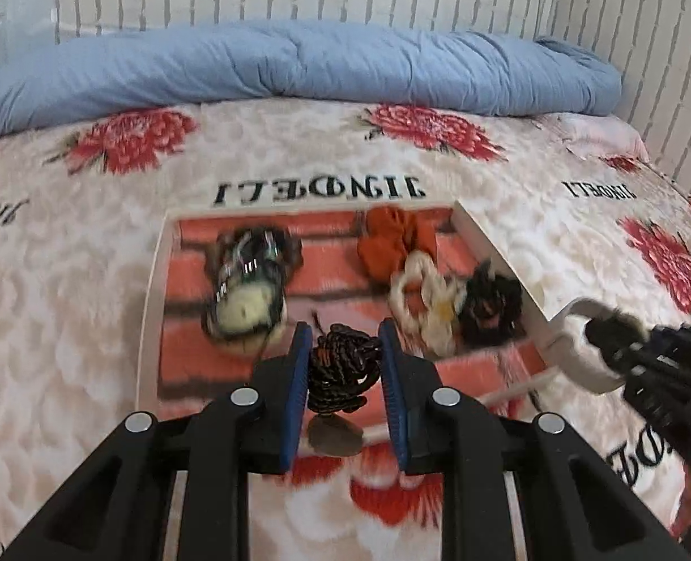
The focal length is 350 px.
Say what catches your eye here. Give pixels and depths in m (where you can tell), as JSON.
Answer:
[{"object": "black scrunchie", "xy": [491, 304], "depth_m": 0.285}, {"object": "rolled blue quilt", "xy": [288, 61], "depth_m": 0.606}, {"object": "cream pendant", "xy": [248, 282], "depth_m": 0.250}, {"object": "dark stone pendant", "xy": [336, 437]}, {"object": "shallow white tray", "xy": [149, 316], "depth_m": 0.234}, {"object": "black braided cord necklace", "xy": [341, 369]}]

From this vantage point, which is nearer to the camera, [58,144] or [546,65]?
[58,144]

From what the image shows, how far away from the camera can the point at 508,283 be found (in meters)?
0.283

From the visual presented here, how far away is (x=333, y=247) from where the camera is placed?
355 mm

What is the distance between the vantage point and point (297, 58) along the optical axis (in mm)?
614

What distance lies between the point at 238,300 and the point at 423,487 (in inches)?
7.26

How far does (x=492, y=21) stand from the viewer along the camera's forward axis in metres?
0.952

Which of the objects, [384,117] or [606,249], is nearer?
[606,249]

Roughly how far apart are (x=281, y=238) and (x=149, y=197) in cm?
20.2

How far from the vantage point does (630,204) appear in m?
0.562

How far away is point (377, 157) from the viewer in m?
0.500

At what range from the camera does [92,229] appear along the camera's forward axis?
0.324 m

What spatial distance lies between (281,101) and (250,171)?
30.5 centimetres

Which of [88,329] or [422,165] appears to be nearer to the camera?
[88,329]

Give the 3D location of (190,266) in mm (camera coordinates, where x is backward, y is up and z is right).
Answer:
(-309, 11, -147)

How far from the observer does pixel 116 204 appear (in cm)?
36.0

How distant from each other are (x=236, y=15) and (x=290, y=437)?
114.9cm

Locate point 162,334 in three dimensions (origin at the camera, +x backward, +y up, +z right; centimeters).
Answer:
(-25.5, -4.7, -14.8)
